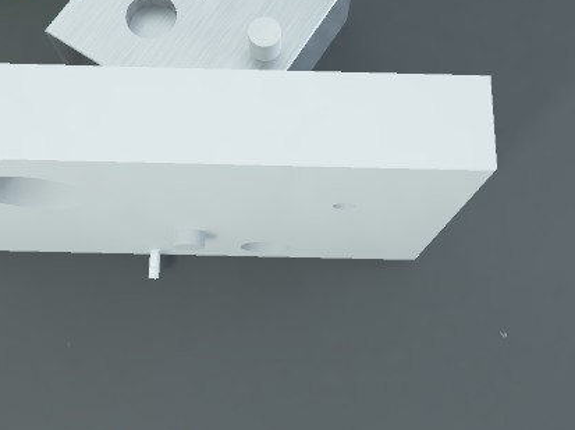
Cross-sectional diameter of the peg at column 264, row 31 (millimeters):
14 mm
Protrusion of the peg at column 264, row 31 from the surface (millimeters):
14 mm
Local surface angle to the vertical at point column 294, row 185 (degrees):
0 deg
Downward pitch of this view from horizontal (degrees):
76 deg
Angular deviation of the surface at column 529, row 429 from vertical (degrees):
90 deg
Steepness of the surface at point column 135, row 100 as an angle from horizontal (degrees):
0 deg
